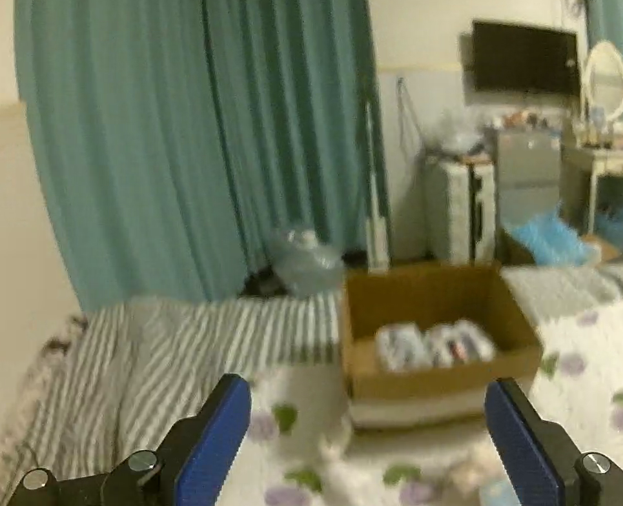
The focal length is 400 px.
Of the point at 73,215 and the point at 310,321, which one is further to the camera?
the point at 73,215

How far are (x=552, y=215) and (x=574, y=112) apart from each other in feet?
3.109

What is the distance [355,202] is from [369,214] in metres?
0.117

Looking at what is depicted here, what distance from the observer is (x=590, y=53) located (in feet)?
5.991

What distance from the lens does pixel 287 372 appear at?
0.528 meters

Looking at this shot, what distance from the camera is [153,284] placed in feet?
4.254

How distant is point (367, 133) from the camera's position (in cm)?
223.3

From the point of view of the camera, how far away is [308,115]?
7.269 feet

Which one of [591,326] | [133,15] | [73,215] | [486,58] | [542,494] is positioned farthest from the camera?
[486,58]

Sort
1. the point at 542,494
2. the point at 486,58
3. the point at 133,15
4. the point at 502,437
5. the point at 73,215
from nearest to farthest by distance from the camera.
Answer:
the point at 542,494 < the point at 502,437 < the point at 73,215 < the point at 133,15 < the point at 486,58

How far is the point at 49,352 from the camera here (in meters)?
0.624

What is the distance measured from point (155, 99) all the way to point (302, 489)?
146.4 centimetres

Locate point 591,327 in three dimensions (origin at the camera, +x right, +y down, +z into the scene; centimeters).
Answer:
(43.1, 11.1, 49.8)

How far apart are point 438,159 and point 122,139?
1.539 m

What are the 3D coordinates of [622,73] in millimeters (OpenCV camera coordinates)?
(1963, -1239, 1818)

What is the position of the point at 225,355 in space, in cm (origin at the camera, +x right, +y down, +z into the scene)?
(-13.5, 15.5, 59.2)

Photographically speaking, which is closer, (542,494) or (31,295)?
(542,494)

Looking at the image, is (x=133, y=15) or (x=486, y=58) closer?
(x=133, y=15)

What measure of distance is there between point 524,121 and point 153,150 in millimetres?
1860

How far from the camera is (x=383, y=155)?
7.384 ft

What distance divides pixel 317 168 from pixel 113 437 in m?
2.009

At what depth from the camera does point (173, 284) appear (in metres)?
1.453

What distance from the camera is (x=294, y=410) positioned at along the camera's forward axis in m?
0.471
